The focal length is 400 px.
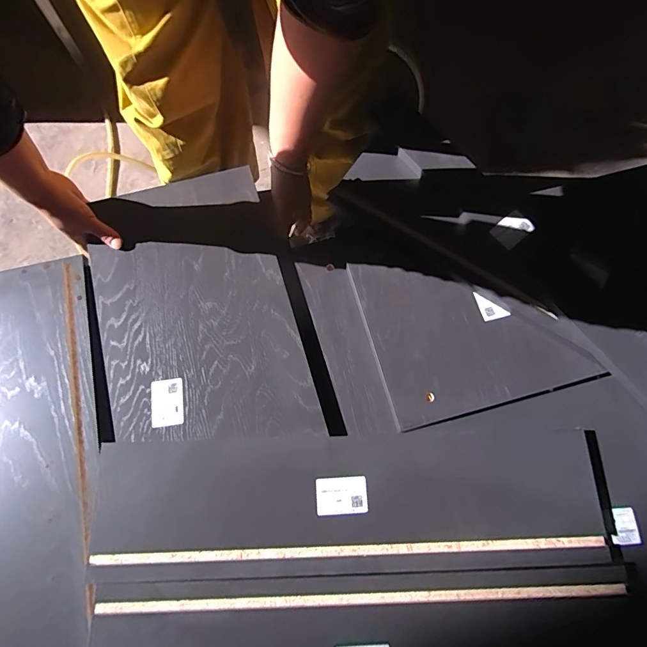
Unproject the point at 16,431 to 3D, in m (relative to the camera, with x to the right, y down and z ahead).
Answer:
(-0.390, 0.138, 0.505)

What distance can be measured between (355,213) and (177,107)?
0.294 meters

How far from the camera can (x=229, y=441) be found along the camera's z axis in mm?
509

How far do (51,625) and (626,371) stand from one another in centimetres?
75.1

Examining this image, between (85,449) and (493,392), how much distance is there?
0.536 m

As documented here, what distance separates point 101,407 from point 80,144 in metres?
0.873

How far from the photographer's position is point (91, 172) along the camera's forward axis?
1028mm

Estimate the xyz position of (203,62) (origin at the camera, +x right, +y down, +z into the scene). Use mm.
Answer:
(-162, -352, 537)

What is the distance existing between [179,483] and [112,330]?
22.9 centimetres

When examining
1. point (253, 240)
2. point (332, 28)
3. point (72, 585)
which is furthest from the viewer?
point (253, 240)

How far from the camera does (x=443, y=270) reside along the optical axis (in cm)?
59.4

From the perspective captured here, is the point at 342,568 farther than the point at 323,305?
No

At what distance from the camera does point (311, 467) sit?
1.627ft

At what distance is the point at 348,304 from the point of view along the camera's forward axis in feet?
1.960

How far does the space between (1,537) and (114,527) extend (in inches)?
5.48

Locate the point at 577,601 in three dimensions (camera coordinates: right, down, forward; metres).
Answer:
(0.292, 0.320, 0.456)

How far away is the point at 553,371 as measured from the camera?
0.537 meters

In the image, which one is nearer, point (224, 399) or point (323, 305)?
point (224, 399)

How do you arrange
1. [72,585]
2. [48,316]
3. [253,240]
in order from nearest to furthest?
[72,585] < [48,316] < [253,240]

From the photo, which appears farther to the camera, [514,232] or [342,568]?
[514,232]

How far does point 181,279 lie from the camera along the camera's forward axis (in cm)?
57.8

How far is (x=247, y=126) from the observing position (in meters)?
0.806

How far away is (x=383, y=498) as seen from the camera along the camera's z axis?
19.24 inches
